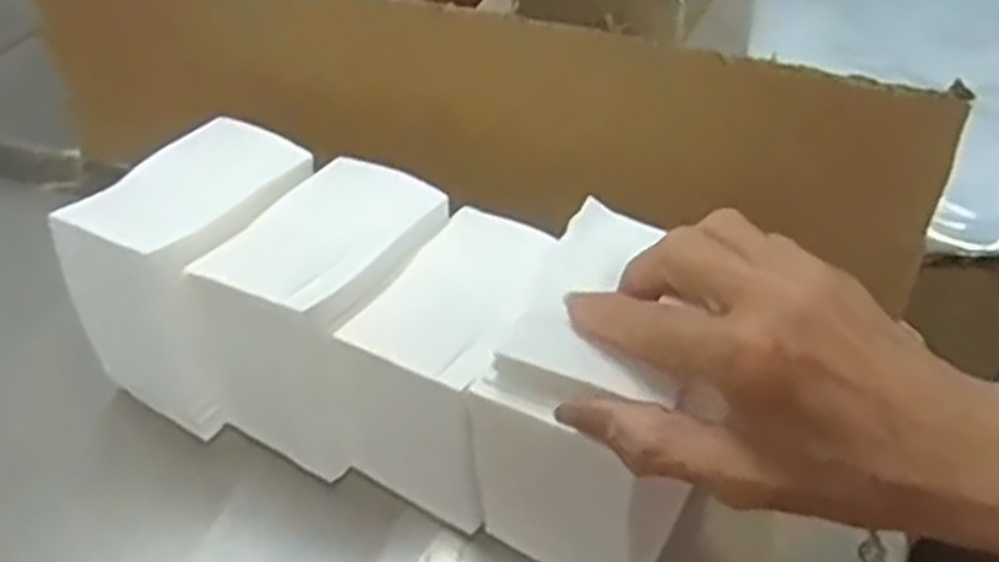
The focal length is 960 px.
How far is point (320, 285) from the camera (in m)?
0.41
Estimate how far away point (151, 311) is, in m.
0.43
